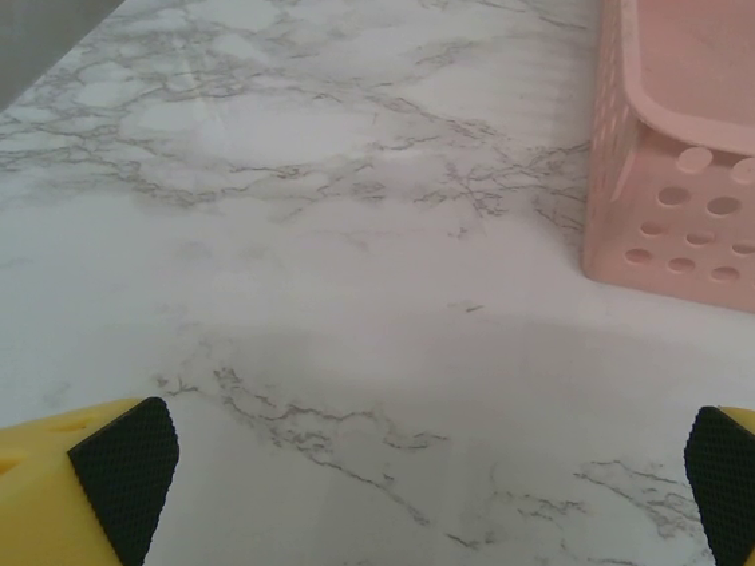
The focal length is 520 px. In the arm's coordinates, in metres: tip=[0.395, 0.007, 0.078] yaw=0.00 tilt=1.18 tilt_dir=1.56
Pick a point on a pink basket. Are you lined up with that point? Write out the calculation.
Pink basket: at (730, 137)
Going straight down, the gripper lands at: (421, 523)
Error right in the picture ≈ 0.073 m
Error up in the picture ≈ 0.073 m
Picture right, in the arm's axes = (cos(yaw), sin(yaw)) = (cos(0.00), sin(0.00)) = (1.000, 0.000)
Picture up, in the arm's axes = (-sin(yaw), cos(yaw)) = (0.000, 1.000)
Move = error right × picture right + error up × picture up = 0.073 × (1.000, 0.000) + 0.073 × (0.000, 1.000) = (0.073, 0.073) m
Goal = tip + move = (0.395, 0.007) + (0.073, 0.073) = (0.468, 0.080) m
Distance to move = √(0.073² + 0.073²) = 0.103 m
Lined up (within 0.02 m)? 0.103 ≥ 0.02, so no
